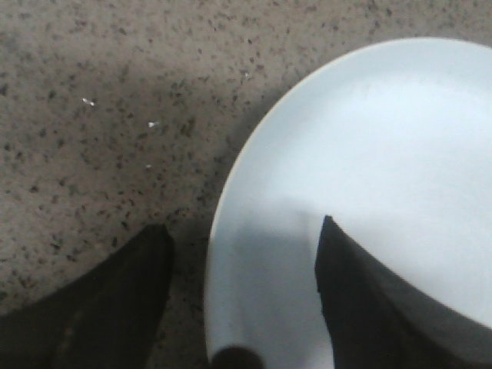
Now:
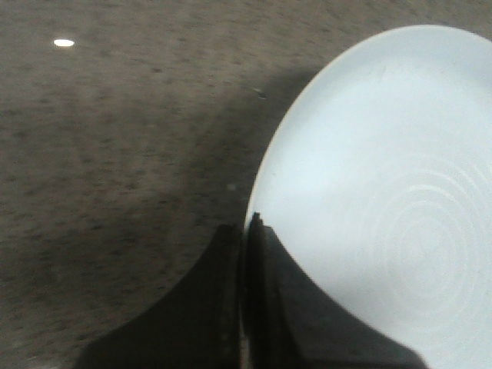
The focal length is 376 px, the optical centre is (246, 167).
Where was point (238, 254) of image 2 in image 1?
on the gripper
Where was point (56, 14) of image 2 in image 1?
out of view
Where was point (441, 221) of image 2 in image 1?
out of view
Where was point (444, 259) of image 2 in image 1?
out of view
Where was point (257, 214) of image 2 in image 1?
moved
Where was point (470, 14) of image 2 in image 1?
out of view
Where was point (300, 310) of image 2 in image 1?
on the gripper
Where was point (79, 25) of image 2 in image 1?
out of view
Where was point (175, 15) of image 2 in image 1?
out of view
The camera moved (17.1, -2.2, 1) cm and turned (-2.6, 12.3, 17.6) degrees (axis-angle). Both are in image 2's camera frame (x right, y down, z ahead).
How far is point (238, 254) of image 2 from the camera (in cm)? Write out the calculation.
Same point in image 1: it moves with the camera, so can't triangulate
Depth ≈ 10.3 cm
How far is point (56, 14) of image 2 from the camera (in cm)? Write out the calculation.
Same point in image 1: out of view, so can't triangulate
Depth ≈ 19.5 cm
